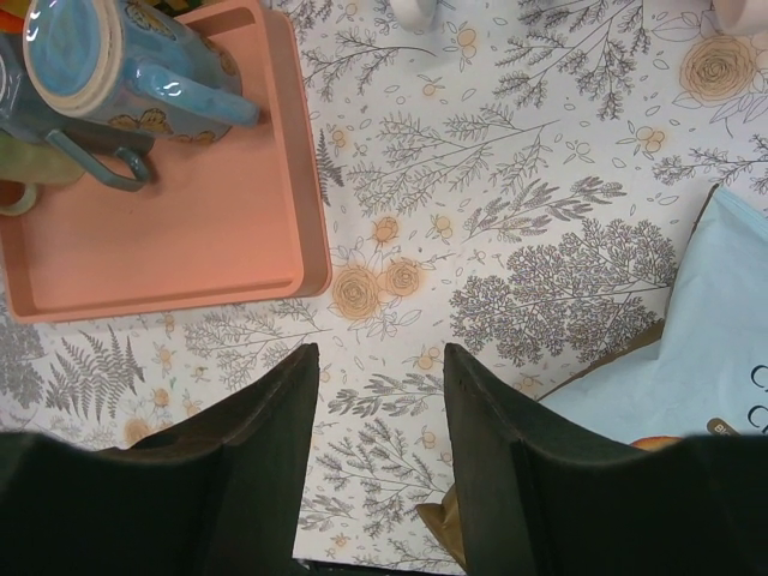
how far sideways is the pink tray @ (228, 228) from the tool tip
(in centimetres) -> left by 13.1
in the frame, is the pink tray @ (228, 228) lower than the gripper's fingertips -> no
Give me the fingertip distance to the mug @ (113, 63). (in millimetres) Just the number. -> 253
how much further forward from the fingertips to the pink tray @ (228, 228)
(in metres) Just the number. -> 0.214
